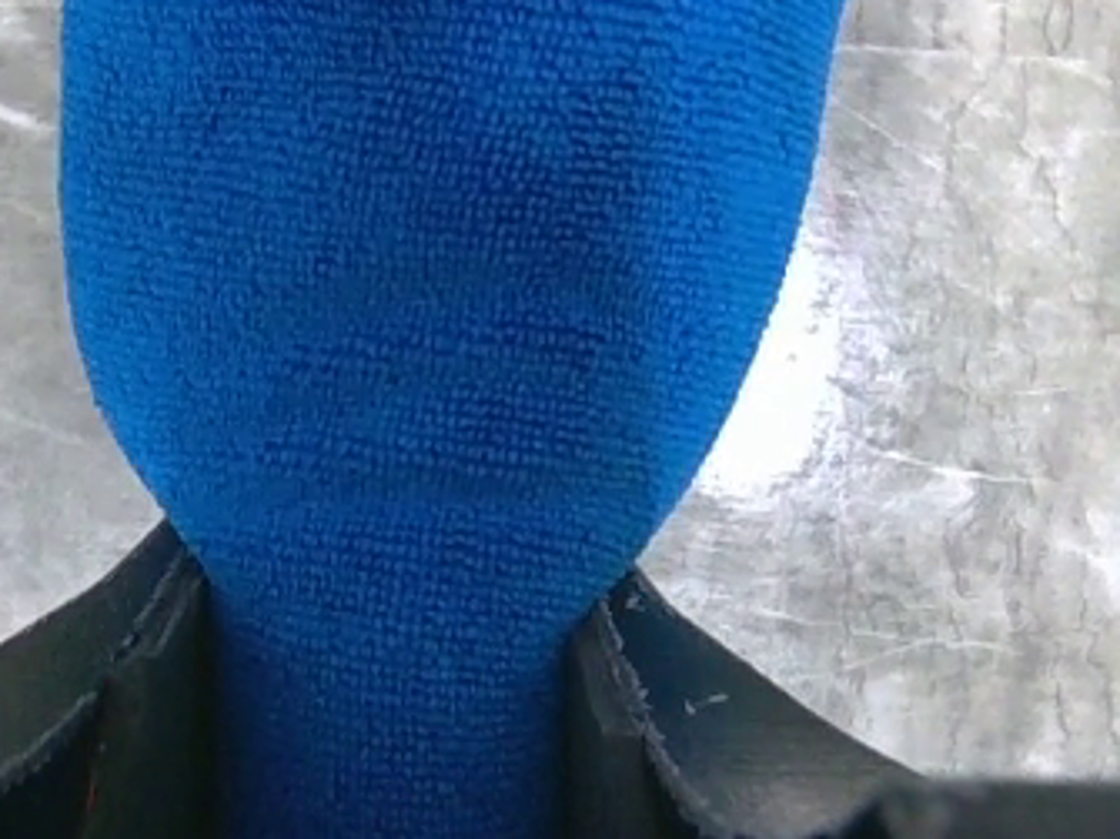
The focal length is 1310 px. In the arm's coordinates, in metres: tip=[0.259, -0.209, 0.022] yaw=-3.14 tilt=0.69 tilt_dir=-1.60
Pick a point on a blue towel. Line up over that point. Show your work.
Blue towel: pixel (439, 138)
Going straight down, the gripper lands at: (408, 521)
Gap right in the image ≈ 0.003 m
Gap up in the image ≈ 0.044 m
Image right, in the arm's axes = (cos(yaw), sin(yaw)) = (cos(-3.14), sin(-3.14)) = (-1.000, -0.002)
Image up, in the arm's axes = (-sin(yaw), cos(yaw)) = (0.002, -1.000)
Move = gap right · image right + gap up · image up = 0.003 · (-1.000, -0.002) + 0.044 · (0.002, -1.000) = (-0.003, -0.044) m
Target = tip + move = (0.259, -0.209) + (-0.003, -0.044) = (0.256, -0.253) m
Distance to move = √((-0.003)² + (-0.044)²) = 0.044 m
Already lined up (within 0.02 m)? 0.044 ≥ 0.02, so no
